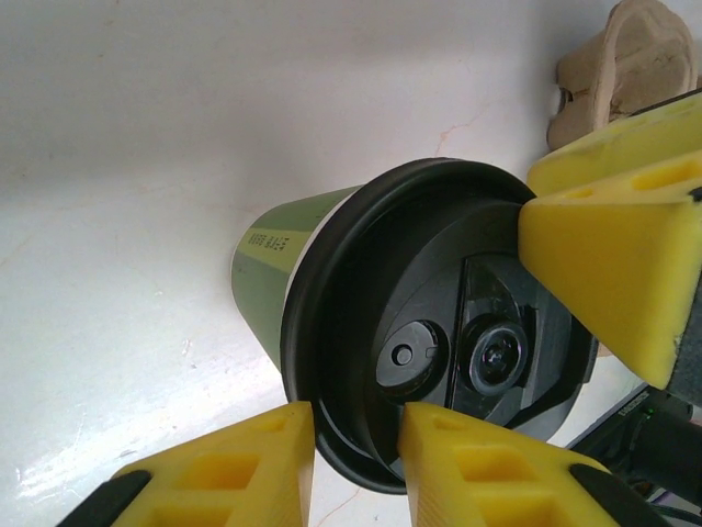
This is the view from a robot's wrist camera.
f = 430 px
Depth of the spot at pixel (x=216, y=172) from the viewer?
7.3 inches

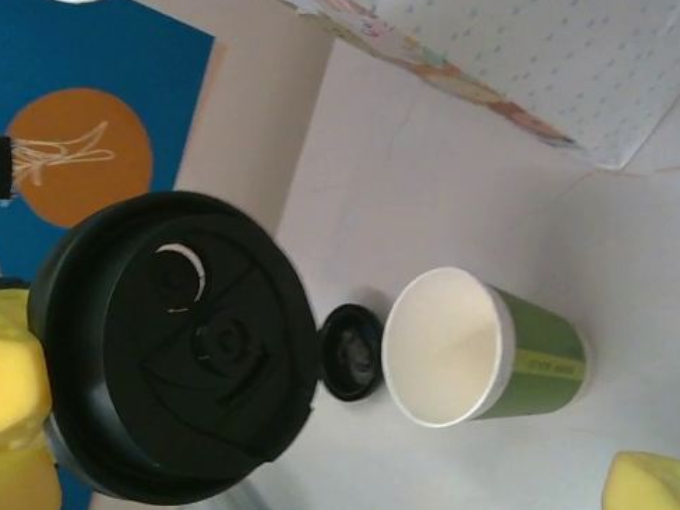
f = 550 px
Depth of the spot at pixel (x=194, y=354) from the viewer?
5.7 inches

